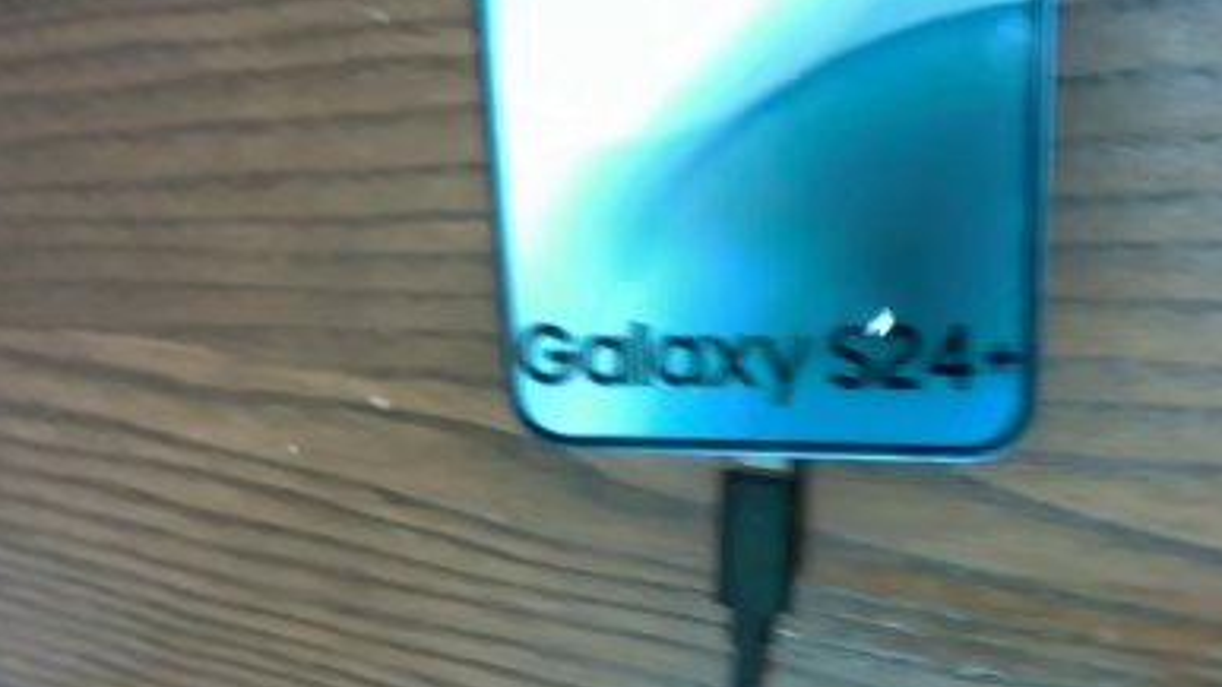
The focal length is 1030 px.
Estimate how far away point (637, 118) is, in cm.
13.6
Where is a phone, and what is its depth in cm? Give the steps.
Pixel: (767, 36)
Endpoints: (492, 167), (1046, 167)
Apparent span = 1046 − 492 = 554 px
True span ≈ 7.4 cm
Distance = focal length × true span / apparent span = 1030 × 7.4 / 554 = 13.8 cm
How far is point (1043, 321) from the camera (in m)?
0.139
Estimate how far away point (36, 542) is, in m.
0.190
